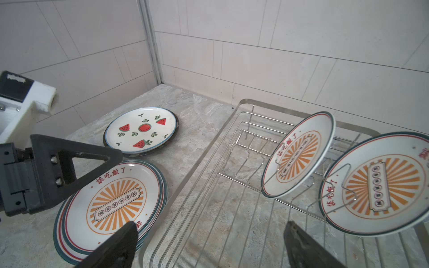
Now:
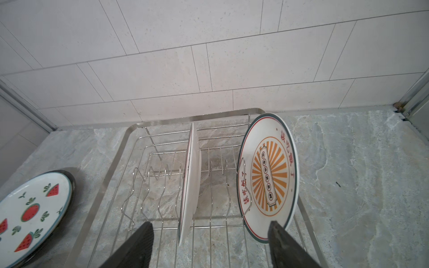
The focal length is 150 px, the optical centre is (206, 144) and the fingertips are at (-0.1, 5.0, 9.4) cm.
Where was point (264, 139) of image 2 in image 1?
[383, 155]
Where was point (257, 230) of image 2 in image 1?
[348, 226]
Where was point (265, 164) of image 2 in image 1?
[378, 176]
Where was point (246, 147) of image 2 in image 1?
[347, 160]
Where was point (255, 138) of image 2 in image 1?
[368, 153]
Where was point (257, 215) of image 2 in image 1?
[347, 216]
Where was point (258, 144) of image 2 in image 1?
[370, 159]
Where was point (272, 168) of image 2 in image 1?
[390, 180]
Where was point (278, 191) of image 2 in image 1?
[397, 200]
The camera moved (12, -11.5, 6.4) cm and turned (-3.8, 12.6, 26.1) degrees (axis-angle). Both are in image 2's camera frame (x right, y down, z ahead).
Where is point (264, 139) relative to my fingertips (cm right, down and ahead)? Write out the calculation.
Match in image 1: (383, 155)
Lens distortion: small
Corrected for the turn = (383, 155) rotated by (3.8, -12.6, -26.1) degrees = (310, 86)
Shift in y = 86 - 139 = -53 px
Pixels from centre = 86 - 144 = -58 px
Depth = (focal length * move down - pixels from centre * move ahead) / shift = (150 * (-11.5) - (-58) * 6.4) / (-53) = (-1725 - (-371.2)) / (-53) = -1353.8 / (-53) = 25.5 cm
Right of the camera = (x - centre x) * depth / focal length = (264 - 206) * 25.5 / 150 = 9.9 cm
Down from the camera = (y - centre y) * depth / focal length = (139 - 144) * 25.5 / 150 = -0.8 cm
Offset = (right, down, depth) - fingertips = (9.9, -0.8, 25.5) - (-0.1, 5.0, 9.4) = (10.0, -5.8, 16.1) cm
Between the fingers? no
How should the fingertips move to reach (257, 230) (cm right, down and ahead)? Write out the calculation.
Match in image 1: (348, 226)
Lens distortion: small
Corrected for the turn = (348, 226) rotated by (3.8, -12.6, -26.1) degrees = (309, 151)
Shift in y = 151 - 230 = -79 px
Pixels from centre = 151 - 144 = 7 px
Depth = (focal length * move down - pixels from centre * move ahead) / shift = (150 * (-11.5) - 7 * 6.4) / (-79) = (-1725 - 44.8) / (-79) = -1769.8 / (-79) = 22.4 cm
Right of the camera ~ 7.7 cm
Down from the camera ~ 12.0 cm
Offset = (right, down, depth) - fingertips = (7.7, 12.0, 22.4) - (-0.1, 5.0, 9.4) = (7.8, 7.0, 13.0) cm
Between the fingers? no
